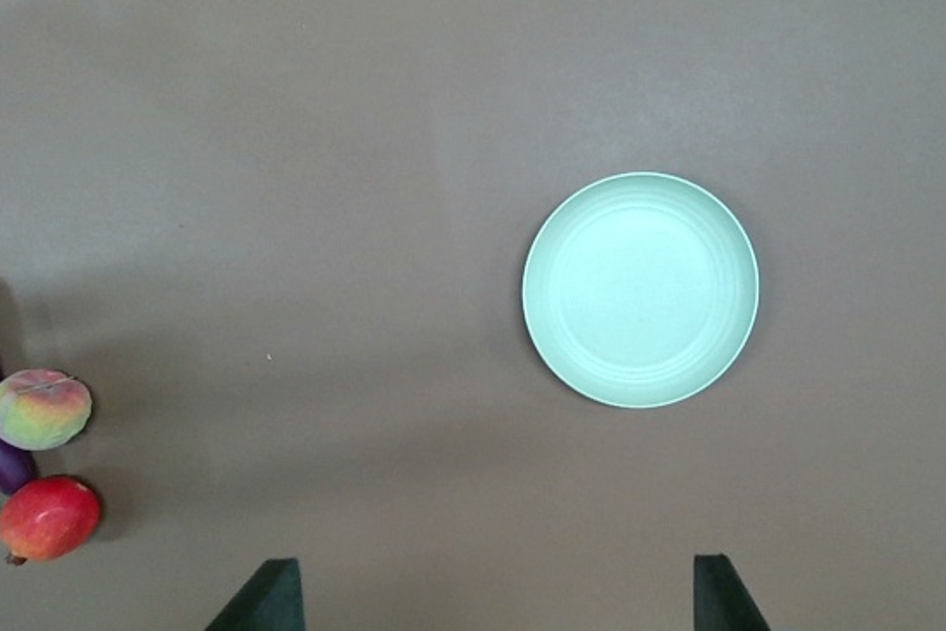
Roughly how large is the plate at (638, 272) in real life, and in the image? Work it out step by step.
True span ≈ 22.4 cm
Edges: (640, 172), (640, 406)
Span in the image = 406 − 172 = 234 px
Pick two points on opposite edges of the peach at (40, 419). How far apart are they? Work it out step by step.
True span ≈ 7.5 cm
Edges: (40, 370), (40, 449)
Span in the image = 449 − 370 = 79 px
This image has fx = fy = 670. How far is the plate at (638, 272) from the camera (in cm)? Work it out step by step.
Depth = focal length × true span / span in the image = 670 × 22.4 / 234 = 64.1 cm
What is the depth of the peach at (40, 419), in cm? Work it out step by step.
Depth = focal length × true span / span in the image = 670 × 7.5 / 79 = 63.6 cm
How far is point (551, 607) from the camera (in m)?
0.708
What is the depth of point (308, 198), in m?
0.645
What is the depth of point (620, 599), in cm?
70.6
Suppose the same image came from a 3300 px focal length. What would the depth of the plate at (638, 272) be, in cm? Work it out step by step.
Depth = focal length × true span / span in the image = 3300 × 22.4 / 234 = 315.9 cm
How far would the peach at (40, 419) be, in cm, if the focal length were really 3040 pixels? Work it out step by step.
Depth = focal length × true span / span in the image = 3040 × 7.5 / 79 = 288.6 cm
